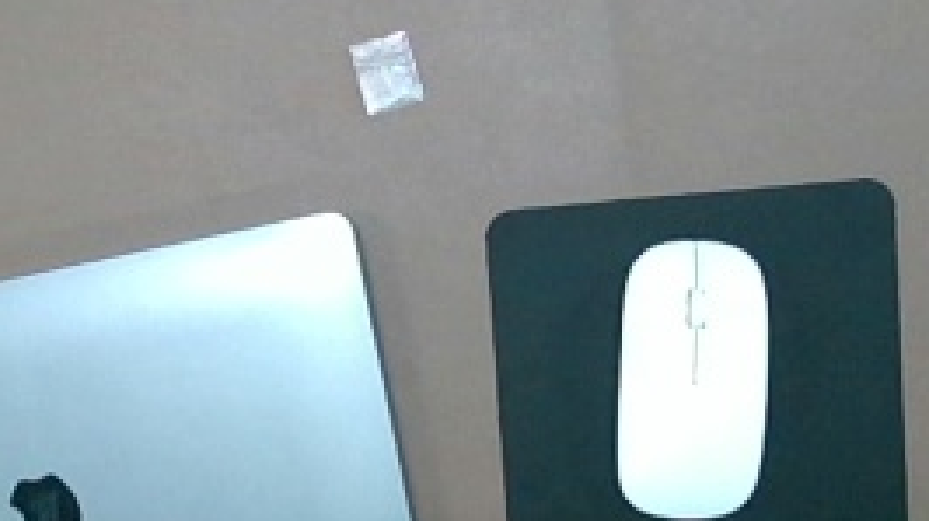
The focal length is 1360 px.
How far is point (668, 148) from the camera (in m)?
0.548
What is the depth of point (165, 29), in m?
0.566
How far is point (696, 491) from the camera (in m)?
0.557
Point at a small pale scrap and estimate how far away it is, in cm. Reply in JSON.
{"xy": [385, 71], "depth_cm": 55.7}
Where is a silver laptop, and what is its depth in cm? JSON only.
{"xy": [68, 512], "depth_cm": 57.9}
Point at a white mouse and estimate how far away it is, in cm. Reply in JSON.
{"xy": [696, 309], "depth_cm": 54.9}
